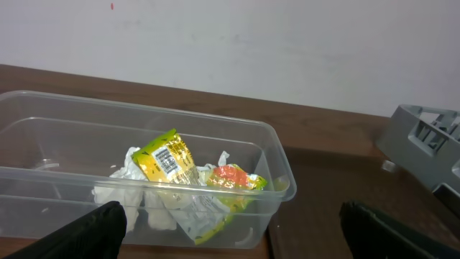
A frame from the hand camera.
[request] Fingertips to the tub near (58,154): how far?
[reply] That's about 13 in.
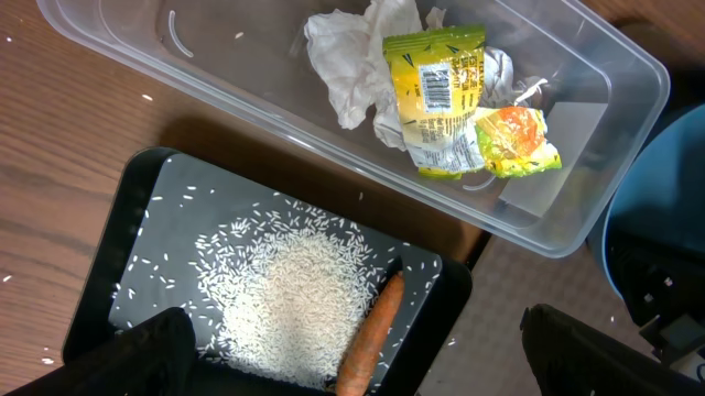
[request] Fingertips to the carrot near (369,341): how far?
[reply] That's about 9 in.
